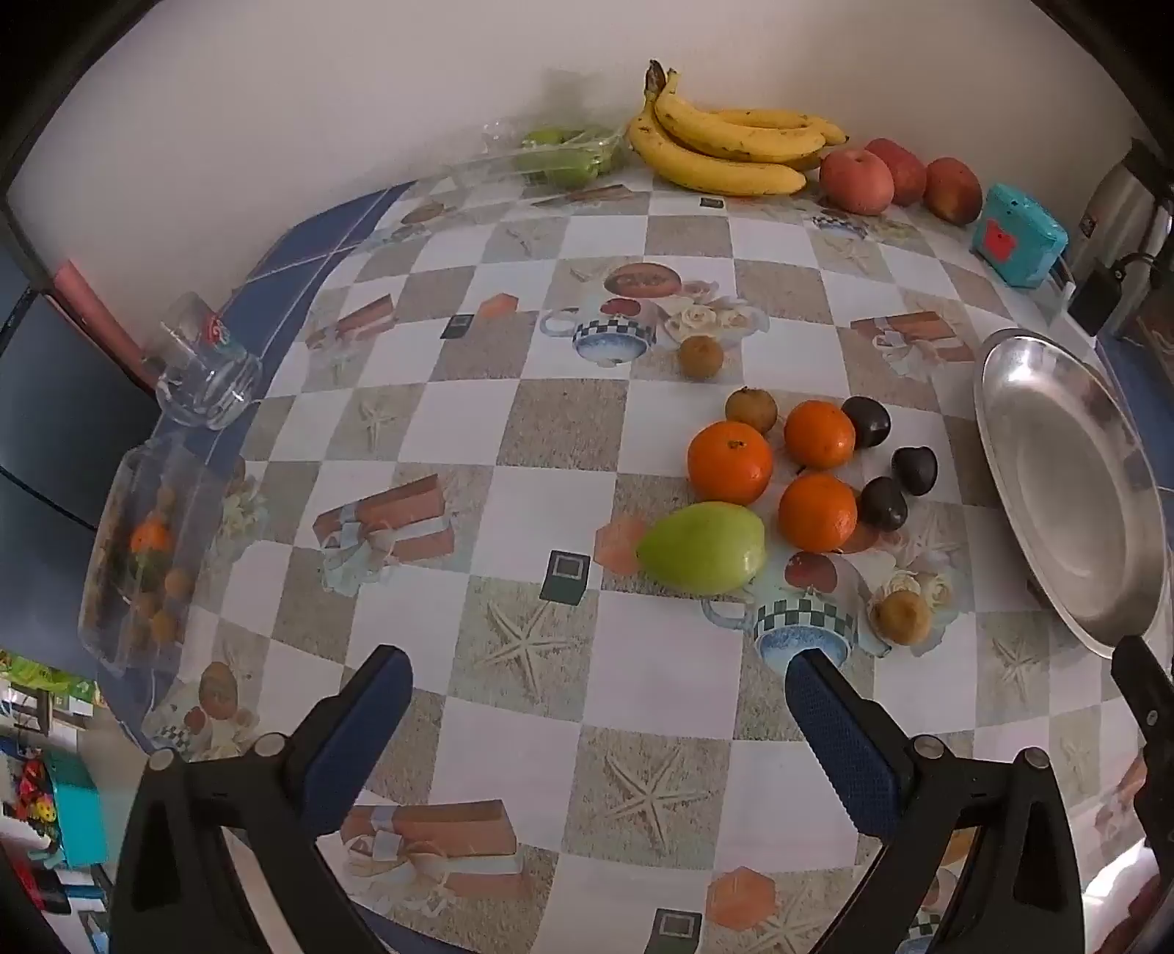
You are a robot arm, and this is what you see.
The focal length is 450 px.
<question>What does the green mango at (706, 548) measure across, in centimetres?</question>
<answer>5.2 cm</answer>
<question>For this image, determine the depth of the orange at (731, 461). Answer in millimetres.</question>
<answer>188 mm</answer>
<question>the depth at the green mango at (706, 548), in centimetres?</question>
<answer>17.4 cm</answer>
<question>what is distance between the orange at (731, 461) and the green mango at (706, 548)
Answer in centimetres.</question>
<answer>4.2 cm</answer>
